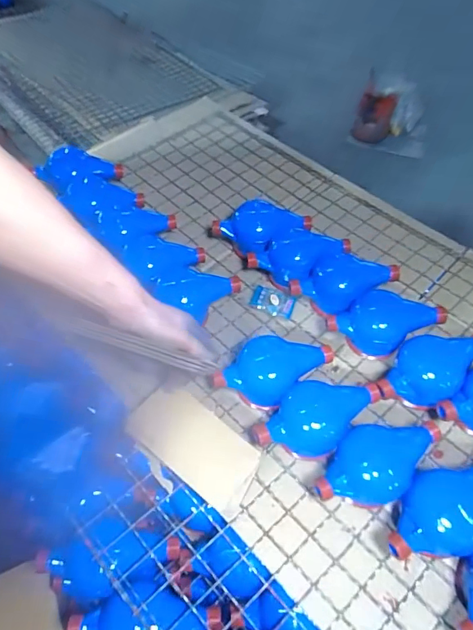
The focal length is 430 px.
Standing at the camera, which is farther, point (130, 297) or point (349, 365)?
point (349, 365)

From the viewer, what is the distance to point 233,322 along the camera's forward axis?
0.668m

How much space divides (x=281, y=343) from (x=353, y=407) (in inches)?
4.57

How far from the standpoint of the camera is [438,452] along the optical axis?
54.0 cm

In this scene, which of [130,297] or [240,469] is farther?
[240,469]

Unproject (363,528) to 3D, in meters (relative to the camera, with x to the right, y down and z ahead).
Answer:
(0.146, 0.245, 0.493)

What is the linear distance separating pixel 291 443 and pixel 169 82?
165.2 cm

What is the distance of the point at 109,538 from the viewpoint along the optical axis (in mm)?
489

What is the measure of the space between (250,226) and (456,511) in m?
0.465

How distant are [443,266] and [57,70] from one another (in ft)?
5.975

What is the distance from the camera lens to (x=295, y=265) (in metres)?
0.646

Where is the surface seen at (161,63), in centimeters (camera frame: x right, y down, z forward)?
(-30.5, -102.9, 175.7)

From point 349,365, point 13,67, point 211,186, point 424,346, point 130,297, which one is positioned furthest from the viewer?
point 13,67

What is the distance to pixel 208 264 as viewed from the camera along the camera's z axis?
733 millimetres

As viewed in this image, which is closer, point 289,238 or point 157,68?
point 289,238

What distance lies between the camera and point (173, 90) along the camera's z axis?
168.4 centimetres

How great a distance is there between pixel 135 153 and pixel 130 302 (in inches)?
21.70

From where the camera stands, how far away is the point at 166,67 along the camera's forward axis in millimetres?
1755

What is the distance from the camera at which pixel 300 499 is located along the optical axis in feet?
1.685

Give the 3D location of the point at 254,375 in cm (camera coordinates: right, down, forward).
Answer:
(2.3, 7.6, 54.0)

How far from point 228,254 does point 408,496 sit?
17.97 inches

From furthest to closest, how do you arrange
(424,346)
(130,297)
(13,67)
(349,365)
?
1. (13,67)
2. (349,365)
3. (424,346)
4. (130,297)

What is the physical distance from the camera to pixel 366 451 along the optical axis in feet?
1.546
